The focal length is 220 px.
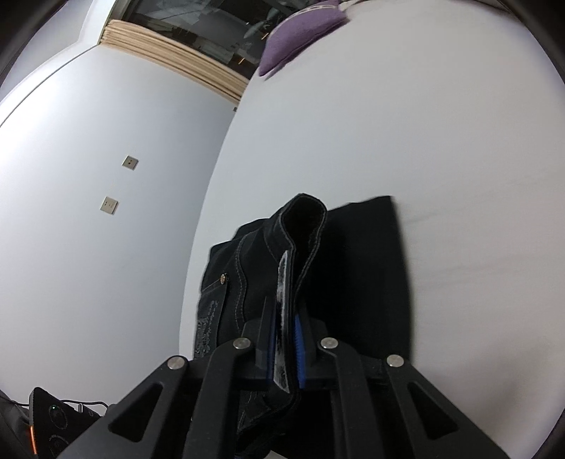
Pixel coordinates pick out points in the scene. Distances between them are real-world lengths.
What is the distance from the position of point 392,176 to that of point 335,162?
2.85 inches

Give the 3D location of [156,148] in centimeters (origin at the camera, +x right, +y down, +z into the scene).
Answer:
(-93.7, -72.2, 134.1)

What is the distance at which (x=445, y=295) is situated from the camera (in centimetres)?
9.9

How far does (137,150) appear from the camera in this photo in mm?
1234

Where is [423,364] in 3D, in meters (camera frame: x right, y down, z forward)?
(0.082, 0.070, 0.092)

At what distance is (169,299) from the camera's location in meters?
1.224

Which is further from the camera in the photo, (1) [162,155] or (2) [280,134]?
(1) [162,155]

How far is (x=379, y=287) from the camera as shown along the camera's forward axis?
0.454 ft

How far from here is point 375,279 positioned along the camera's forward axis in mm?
143

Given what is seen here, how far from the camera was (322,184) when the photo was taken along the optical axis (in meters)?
0.217

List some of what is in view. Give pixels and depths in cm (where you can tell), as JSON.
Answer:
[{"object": "pants", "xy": [367, 268], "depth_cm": 15.0}, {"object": "waistband", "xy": [304, 226]}]

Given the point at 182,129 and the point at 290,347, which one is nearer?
the point at 290,347

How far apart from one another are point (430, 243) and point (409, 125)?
4.57 inches

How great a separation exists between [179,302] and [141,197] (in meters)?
0.733

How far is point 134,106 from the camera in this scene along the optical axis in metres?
1.237

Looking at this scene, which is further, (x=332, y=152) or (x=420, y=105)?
(x=332, y=152)

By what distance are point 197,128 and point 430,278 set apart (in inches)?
79.71

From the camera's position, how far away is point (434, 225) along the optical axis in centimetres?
11.8
